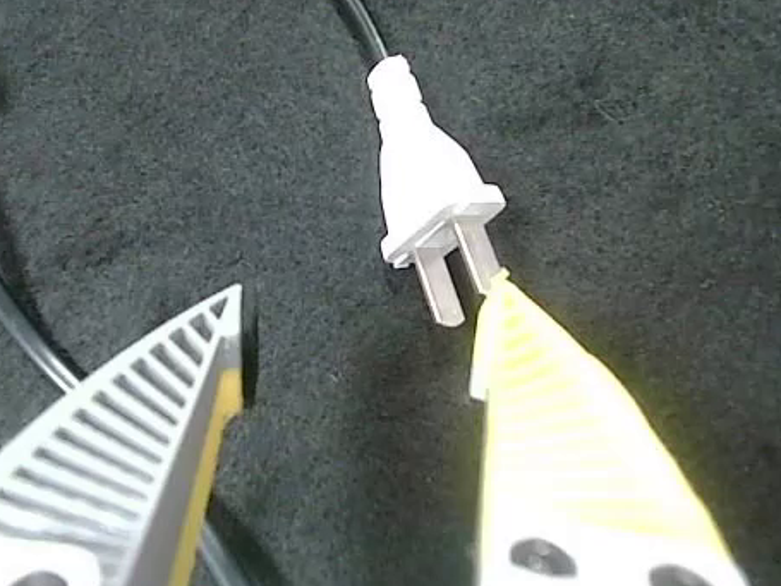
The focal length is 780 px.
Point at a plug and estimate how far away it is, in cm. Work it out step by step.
Location: (436, 200)
Edge pixels: (382, 194), (491, 185)
Span in the image = sqrt((491 - 382)^2 + (194 - 185)^2) = 109 px
Real span ≈ 2.0 cm
Depth = focal length * real span / span in the image = 780 * 2.0 / 109 = 14.3 cm
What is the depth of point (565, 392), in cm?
10.1
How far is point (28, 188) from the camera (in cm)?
17.4
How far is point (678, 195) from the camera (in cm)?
14.8
